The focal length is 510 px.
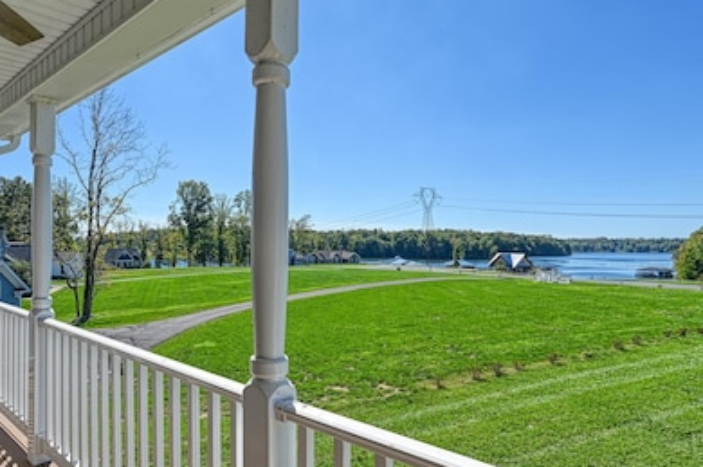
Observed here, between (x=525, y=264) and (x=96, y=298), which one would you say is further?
(x=96, y=298)

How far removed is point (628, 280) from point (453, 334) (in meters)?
4.24

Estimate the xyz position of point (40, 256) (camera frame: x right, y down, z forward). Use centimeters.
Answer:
(-211, 16, 319)

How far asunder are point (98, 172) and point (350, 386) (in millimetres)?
6301

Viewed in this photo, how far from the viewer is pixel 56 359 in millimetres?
2955

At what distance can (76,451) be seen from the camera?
2694mm

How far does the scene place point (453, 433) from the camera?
5585 millimetres

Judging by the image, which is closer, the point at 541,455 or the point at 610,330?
the point at 541,455

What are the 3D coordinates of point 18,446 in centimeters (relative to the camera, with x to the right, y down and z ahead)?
(-235, 151, 324)

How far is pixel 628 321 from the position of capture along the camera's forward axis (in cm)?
656

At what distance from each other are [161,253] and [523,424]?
6603 mm

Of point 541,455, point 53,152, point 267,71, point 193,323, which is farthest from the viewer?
point 193,323

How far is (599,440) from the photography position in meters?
4.97

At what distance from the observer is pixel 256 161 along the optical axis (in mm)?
1691

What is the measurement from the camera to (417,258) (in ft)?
21.5

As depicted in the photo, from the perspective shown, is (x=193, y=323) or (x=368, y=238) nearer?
(x=368, y=238)

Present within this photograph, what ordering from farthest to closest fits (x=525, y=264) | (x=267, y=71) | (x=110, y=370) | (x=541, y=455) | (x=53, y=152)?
(x=525, y=264)
(x=541, y=455)
(x=53, y=152)
(x=110, y=370)
(x=267, y=71)

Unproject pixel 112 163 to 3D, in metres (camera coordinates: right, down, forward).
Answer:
(-4.70, -1.37, 9.51)

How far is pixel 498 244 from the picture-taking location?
6.44 metres

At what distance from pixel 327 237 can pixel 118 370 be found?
460 cm

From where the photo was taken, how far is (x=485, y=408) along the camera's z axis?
6.18 meters

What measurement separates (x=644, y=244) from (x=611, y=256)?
1.37 feet

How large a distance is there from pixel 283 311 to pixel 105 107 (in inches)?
386
